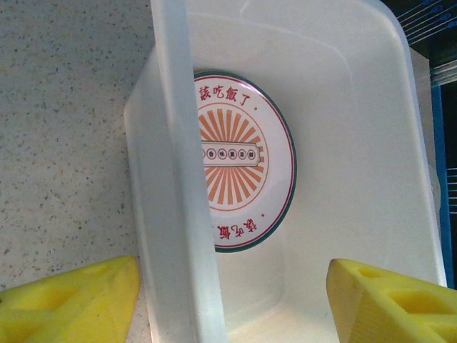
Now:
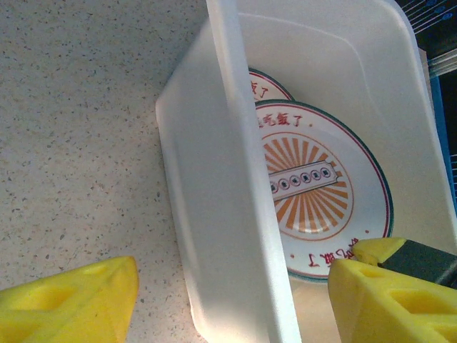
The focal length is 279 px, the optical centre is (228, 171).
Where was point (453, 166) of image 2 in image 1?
[449, 179]
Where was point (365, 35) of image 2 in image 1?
[356, 44]
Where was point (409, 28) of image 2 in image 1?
[403, 39]
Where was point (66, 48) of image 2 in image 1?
[24, 41]
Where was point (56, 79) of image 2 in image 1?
[9, 76]
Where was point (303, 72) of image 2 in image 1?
[288, 79]
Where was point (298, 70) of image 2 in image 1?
[283, 77]
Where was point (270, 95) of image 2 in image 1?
hidden
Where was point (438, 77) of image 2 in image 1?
[439, 86]
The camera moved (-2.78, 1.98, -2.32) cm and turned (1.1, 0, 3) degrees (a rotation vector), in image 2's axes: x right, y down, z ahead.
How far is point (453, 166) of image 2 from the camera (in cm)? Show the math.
Same point in image 1: (449, 179)
Lens distortion: small
With the camera's turn undone = (449, 179) rotated by (-1.1, 0, -3) degrees = (449, 173)
Disparity in y = 173 - 166 = 7 px, too small to triangulate
Depth ~ 72.0 cm
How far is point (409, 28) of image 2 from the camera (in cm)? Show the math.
Same point in image 1: (403, 39)
Lens distortion: small
With the camera's turn undone = (403, 39) rotated by (-1.1, 0, -3) degrees = (394, 37)
Disparity in x = 394 - 409 = -15 px
Pixels from centre = 394 - 228 = 166 px
Depth = (focal length * move right - pixels from centre * move ahead) / disparity = (279 * (-2.78) - 166 * (-2.32)) / (-15) = (-775.62 - (-385.12)) / (-15) = -390.5 / (-15) = 26.0 cm
